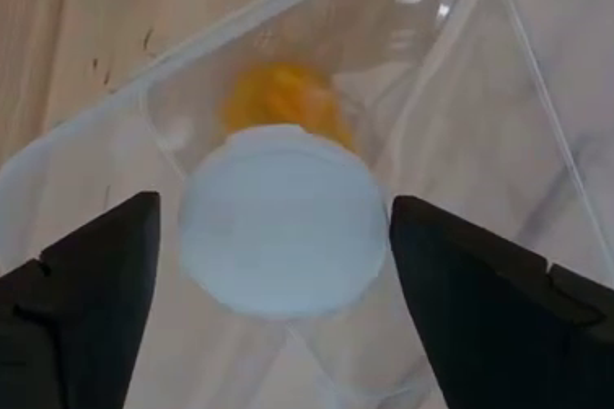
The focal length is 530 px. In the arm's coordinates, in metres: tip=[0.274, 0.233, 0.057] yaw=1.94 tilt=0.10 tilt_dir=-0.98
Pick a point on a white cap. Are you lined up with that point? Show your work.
White cap: pixel (282, 225)
Spot straight below the gripper: (287, 225)
Offset right in the picture ≈ -0.001 m
Offset up in the picture ≈ 0.006 m
Picture right, in the arm's axes = (cos(yaw), sin(yaw)) = (cos(1.94), sin(1.94)) = (-0.361, 0.933)
Picture up, in the arm's axes = (-sin(yaw), cos(yaw)) = (-0.933, -0.361)
Move = offset right × picture right + offset up × picture up = -0.001 × (-0.361, 0.933) + 0.006 × (-0.933, -0.361) = (-0.005, -0.003) m
Target = tip + move = (0.274, 0.233) + (-0.005, -0.003) = (0.269, 0.230) m
Length of the move = √((-0.005)² + (-0.003)²) = 0.006 m
Lined up (within 0.02 m)? 0.006 < 0.02, so yes
